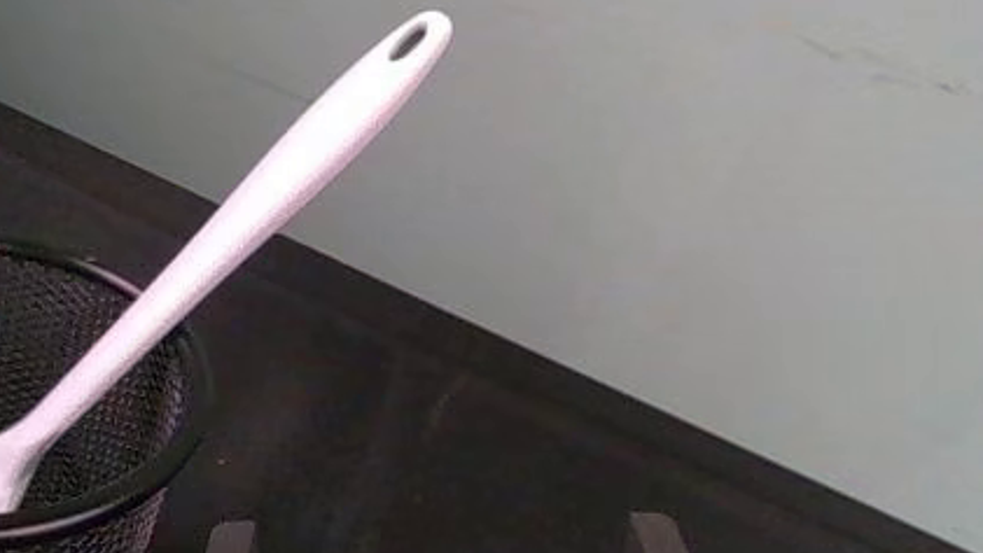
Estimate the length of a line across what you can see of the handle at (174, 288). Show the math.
Real size ≈ 12.9 cm
Endpoints: (21, 442), (447, 16)
Apparent size = sqrt((447 - 21)^2 + (442 - 16)^2) = 602 px
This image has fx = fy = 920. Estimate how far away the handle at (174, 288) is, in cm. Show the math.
Distance = focal length * real size / apparent size = 920 * 12.9 / 602 = 19.7 cm
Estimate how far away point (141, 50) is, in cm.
80.0
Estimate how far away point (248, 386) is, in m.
0.35
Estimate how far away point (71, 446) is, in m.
0.23
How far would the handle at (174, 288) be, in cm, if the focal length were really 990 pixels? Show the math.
Distance = focal length * real size / apparent size = 990 * 12.9 / 602 = 21.2 cm
